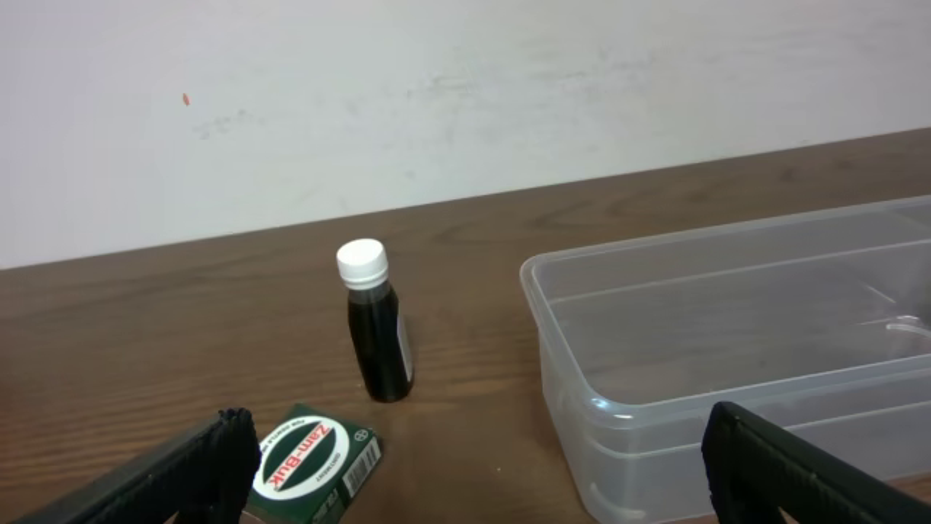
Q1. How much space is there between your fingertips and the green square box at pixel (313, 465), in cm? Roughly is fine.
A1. 22cm.

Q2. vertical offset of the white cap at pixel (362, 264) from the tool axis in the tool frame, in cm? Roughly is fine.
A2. Down: 6cm.

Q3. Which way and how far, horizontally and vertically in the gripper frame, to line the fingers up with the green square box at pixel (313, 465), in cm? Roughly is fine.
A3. Left: 9cm, then down: 15cm.

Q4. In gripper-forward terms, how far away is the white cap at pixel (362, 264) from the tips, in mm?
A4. 194mm.

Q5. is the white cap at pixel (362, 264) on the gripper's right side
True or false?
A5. False.

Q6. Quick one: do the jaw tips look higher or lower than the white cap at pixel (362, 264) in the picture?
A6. Lower.

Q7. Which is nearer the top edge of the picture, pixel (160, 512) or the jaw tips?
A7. The jaw tips.

